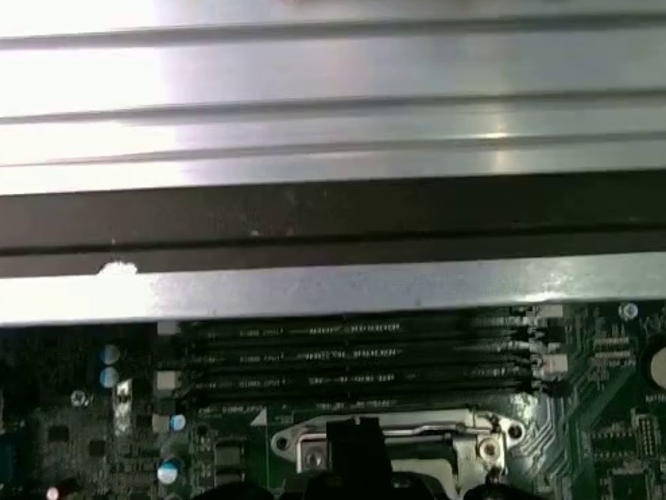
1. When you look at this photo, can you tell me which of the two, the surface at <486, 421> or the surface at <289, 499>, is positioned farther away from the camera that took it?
the surface at <486, 421>
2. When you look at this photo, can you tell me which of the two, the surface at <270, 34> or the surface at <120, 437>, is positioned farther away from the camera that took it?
the surface at <270, 34>
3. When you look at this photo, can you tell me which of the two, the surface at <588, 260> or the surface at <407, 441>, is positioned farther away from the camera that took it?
the surface at <407, 441>
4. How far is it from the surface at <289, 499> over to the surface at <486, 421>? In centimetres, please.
about 13.1 cm
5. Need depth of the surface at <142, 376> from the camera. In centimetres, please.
about 21.8 cm
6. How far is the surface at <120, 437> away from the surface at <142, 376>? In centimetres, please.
about 2.5 cm
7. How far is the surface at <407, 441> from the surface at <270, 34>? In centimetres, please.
about 19.5 cm
